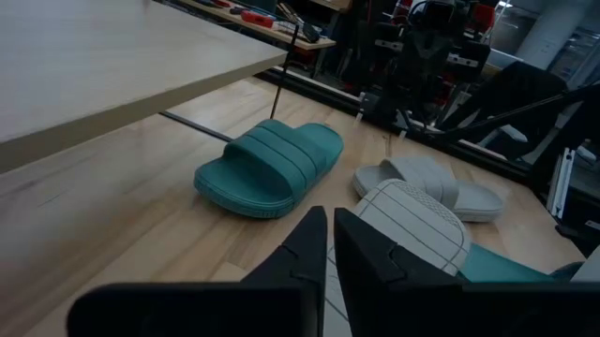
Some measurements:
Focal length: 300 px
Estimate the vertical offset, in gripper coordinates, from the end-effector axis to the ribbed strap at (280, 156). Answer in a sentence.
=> In gripper coordinates, the vertical correction needed to align with the ribbed strap at (280, 156) is 4.6 cm down.
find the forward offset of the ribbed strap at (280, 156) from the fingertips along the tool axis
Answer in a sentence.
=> Along the tool axis, the ribbed strap at (280, 156) sits beyond the tool tip by 23.0 cm.
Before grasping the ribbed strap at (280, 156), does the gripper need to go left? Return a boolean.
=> true
